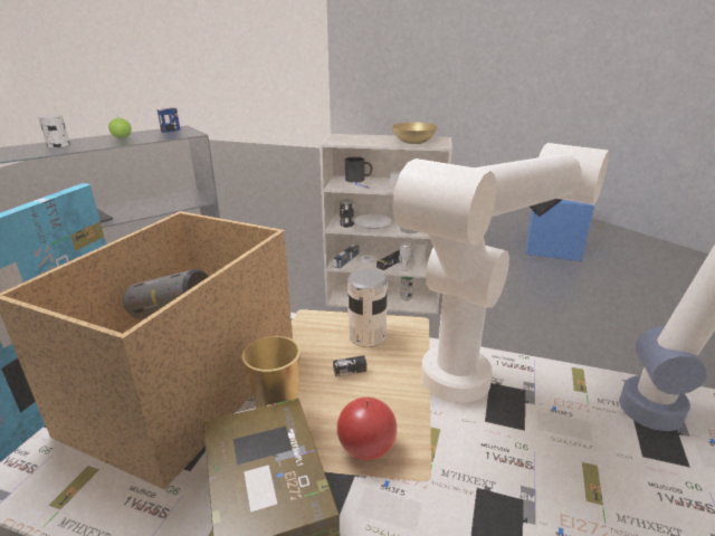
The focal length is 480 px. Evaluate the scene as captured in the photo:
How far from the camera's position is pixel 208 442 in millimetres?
544

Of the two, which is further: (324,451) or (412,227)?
(324,451)

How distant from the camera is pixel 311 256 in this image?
114.06 inches

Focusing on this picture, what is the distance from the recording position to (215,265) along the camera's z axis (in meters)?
0.80

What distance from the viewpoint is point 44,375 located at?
1.888 feet

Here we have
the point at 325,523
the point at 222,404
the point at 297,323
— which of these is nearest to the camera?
the point at 325,523

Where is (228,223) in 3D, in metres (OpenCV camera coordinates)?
(-0.201, -0.069, 0.748)

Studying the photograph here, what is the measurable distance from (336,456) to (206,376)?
0.640 ft

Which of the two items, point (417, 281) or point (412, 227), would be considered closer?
point (412, 227)

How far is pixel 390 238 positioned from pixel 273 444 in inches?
75.58

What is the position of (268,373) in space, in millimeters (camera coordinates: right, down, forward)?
(-110, 130, 592)

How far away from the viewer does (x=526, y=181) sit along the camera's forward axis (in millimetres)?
584

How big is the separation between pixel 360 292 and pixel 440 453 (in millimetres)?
272

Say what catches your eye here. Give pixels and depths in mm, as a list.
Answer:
- cup (276, 380): 600 mm
- battery (350, 365): 744 mm
- can (159, 293): 651 mm

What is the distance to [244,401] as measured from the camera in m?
0.70

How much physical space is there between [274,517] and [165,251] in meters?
0.47

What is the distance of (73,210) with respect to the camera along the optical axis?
92.4 centimetres

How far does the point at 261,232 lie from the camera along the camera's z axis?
2.388ft
